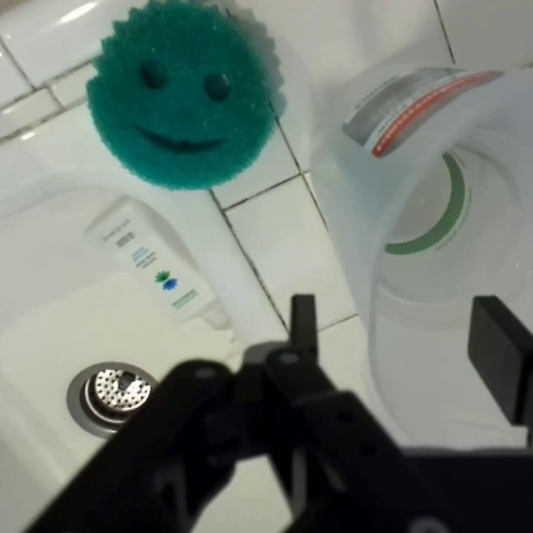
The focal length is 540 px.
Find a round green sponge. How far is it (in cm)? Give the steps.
Pixel: (181, 107)
Edges: (86, 95), (283, 95)
Size in pixels = 283 - 86 = 197 px
Physical size: about 11.0 cm
Depth = focal length * physical size / size in pixels = 540 * 11.0 / 197 = 30.2 cm
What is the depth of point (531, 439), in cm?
12.8
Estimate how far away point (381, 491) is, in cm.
7.6
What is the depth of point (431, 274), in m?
0.35
